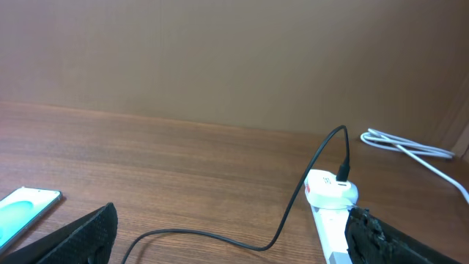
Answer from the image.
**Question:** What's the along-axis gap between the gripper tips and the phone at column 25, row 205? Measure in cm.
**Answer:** 17.5 cm or so.

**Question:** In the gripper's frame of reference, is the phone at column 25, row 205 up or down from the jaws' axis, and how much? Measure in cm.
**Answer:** It's 15.4 cm down in the gripper's frame.

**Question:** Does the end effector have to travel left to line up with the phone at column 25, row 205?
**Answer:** yes

